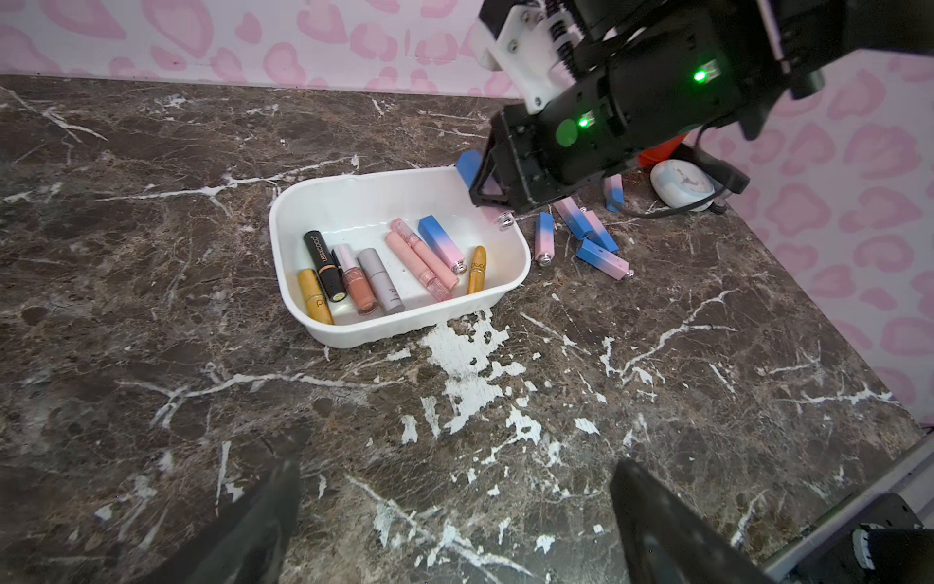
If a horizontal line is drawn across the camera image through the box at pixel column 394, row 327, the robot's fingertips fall below it.
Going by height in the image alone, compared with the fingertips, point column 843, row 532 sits lower.
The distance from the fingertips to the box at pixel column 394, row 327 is 0.21 m.
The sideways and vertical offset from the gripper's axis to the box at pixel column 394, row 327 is 0.06 m left and 0.08 m down.
